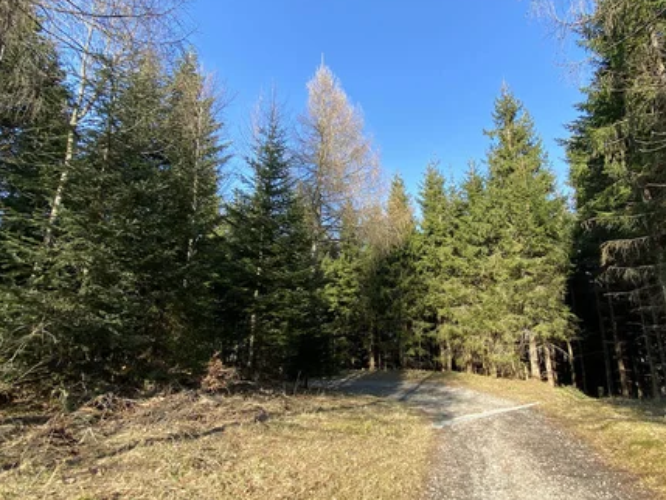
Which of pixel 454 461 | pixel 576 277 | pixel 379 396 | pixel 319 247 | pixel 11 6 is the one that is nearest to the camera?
pixel 11 6

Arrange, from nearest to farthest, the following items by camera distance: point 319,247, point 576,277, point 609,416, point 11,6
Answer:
point 11,6
point 609,416
point 319,247
point 576,277

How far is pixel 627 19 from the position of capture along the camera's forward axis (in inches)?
257

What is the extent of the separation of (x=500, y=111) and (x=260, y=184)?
11.8 metres

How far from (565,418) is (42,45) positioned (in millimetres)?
11005

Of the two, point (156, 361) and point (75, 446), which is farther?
point (156, 361)

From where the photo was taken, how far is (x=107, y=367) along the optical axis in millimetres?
8751

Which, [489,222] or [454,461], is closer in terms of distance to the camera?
[454,461]

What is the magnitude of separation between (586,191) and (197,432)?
15.3 meters

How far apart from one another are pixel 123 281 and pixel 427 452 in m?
5.90

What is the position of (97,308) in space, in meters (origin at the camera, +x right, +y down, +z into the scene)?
(-3.99, 0.96, 8.14)

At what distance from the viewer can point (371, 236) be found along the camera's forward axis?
18.0 m

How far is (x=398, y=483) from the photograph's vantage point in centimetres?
545

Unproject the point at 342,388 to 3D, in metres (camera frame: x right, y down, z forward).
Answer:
(0.40, 4.60, 15.26)

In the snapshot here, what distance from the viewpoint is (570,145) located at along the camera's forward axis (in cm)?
1565

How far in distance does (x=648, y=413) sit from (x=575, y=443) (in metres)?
2.65

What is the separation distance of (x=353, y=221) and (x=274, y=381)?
7082 millimetres

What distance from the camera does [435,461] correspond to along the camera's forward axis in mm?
6476

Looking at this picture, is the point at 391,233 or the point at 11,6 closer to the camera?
the point at 11,6

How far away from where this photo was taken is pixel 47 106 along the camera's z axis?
7.20 m

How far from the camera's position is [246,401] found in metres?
9.69

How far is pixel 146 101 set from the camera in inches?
365

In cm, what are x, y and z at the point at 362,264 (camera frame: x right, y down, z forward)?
(168, 73, 2378)
